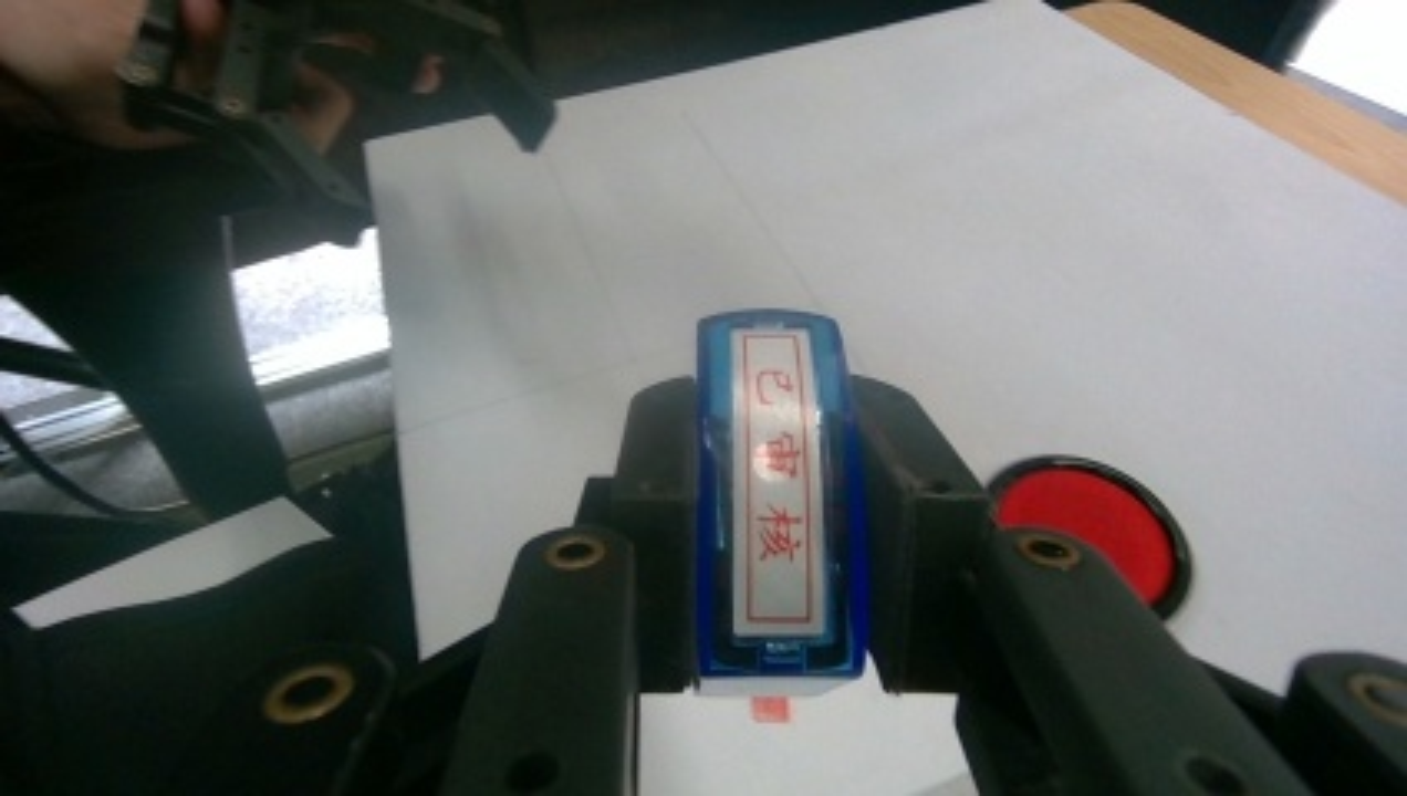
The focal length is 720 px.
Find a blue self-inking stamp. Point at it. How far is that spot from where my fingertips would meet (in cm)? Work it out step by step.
Where the fingertips would meet: at (759, 439), depth ≈ 11.2 cm
Blue self-inking stamp: at (784, 585), depth ≈ 8.6 cm
Ahead = object depth - fingertip depth = 8.6 - 11.2 = -2.6 cm
Right of the fingertips ≈ 0.1 cm
Down from the fingertips ≈ 1.6 cm
Straight-line distance = √(ahead² + right² + down²) = √((-2.6)² + 0.1² + 1.6²) = 3.1 cm
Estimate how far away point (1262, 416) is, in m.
0.287
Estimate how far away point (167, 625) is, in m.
0.262
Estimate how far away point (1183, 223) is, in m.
0.366
